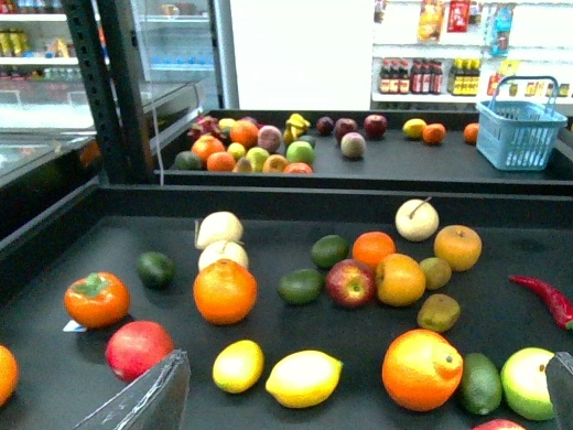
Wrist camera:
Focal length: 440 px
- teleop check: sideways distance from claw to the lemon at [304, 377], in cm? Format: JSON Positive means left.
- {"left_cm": 3.8}
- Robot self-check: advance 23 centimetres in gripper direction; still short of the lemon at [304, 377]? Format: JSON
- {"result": true}
